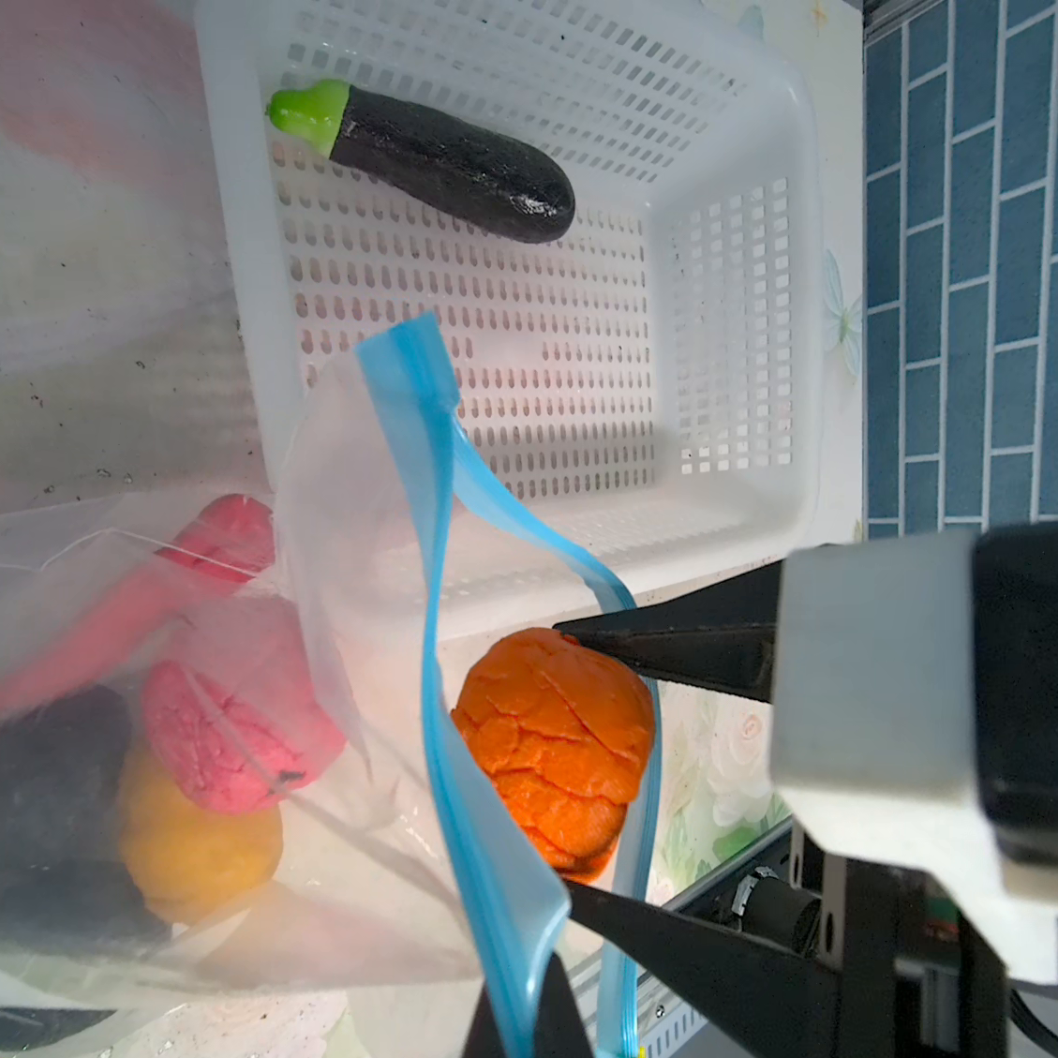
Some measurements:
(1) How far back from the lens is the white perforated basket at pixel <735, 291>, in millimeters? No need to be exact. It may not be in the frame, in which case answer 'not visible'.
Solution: 420 millimeters
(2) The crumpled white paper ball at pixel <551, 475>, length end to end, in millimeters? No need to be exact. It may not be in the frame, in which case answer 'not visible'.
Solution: not visible
